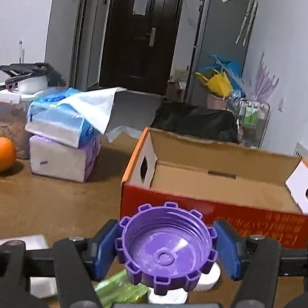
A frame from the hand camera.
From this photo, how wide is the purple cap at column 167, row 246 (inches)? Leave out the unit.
1.9
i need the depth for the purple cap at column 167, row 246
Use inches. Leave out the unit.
5.8
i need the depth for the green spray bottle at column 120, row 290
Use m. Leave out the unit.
0.235
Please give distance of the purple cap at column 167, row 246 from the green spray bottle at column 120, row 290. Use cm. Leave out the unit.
12.1
